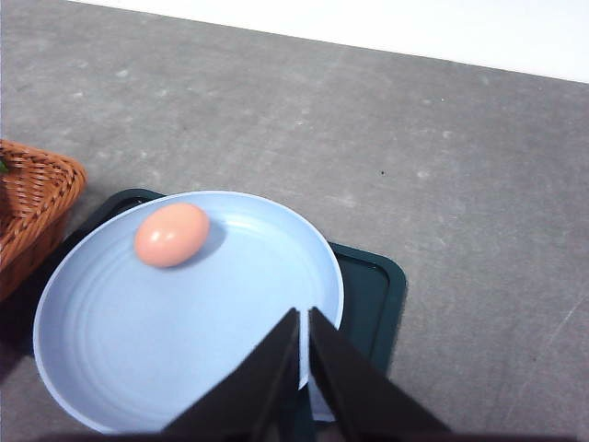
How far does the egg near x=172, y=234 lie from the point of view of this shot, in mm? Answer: 298 mm.
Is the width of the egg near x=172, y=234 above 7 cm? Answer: No.
